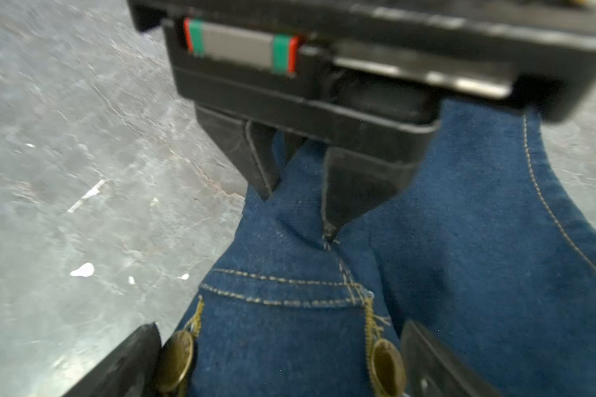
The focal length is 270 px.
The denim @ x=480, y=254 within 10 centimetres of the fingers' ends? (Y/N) N
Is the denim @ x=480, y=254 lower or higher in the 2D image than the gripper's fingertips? higher
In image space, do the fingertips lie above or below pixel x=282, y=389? above
